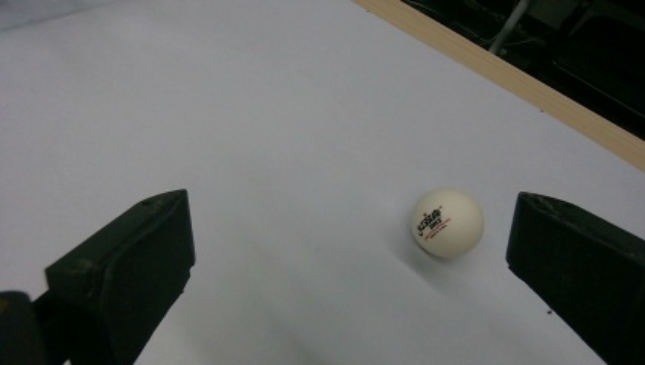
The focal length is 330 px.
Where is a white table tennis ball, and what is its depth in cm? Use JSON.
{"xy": [449, 215], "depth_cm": 17.4}
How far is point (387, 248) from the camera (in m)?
0.20
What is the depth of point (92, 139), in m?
0.21
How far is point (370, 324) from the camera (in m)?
0.17
